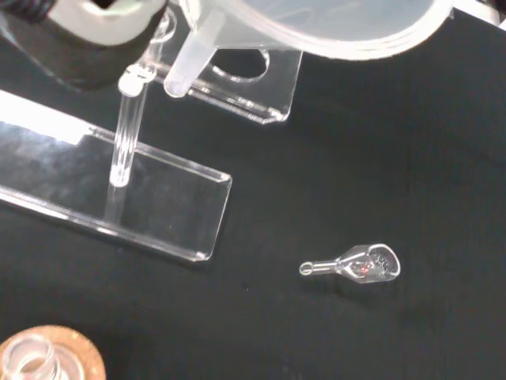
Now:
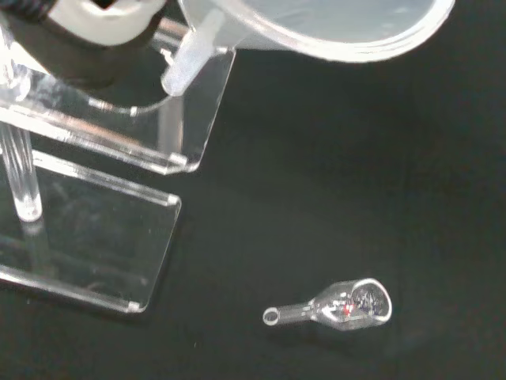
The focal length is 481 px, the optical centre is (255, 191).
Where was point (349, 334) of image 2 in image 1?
[366, 288]
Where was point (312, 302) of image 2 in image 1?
[338, 259]
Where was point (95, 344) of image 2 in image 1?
[172, 282]
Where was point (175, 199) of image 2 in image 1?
[227, 176]
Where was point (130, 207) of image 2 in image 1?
[193, 182]
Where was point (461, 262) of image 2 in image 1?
[455, 238]
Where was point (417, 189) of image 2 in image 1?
[419, 180]
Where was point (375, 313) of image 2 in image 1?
[386, 271]
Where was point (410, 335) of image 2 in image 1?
[415, 291]
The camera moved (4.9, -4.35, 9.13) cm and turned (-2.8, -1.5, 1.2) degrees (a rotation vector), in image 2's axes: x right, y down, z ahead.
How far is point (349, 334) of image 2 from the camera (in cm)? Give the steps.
In image 1: (366, 288)
Lens distortion: small
Without the rotation = (366, 288) rotated by (2.8, 1.5, -1.2) degrees = (380, 262)
Shift in y = 262 - 334 = -72 px
Pixels from centre = 262 - 191 = 71 px
Depth = (focal length × move down - pixels from centre × move ahead) / shift = (481 × (-4.35) - 71 × 9.13) / (-72) = (-2092.35 - 648.23) / (-72) = -2740.58 / (-72) = 38.1 cm
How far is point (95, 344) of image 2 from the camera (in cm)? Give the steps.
In image 1: (172, 282)
Lens distortion: small
Without the rotation = (172, 282) rotated by (2.8, 1.5, -1.2) degrees = (187, 259)
Shift in x = 187 - 95 = 92 px
Pixels from centre = 187 - 255 = -68 px
Depth = (focal length × move right - pixels from centre × move ahead) / shift = (481 × 4.9 - (-68) × 9.13) / 92 = (2356.9 - (-620.84)) / 92 = 2977.74 / 92 = 32.4 cm
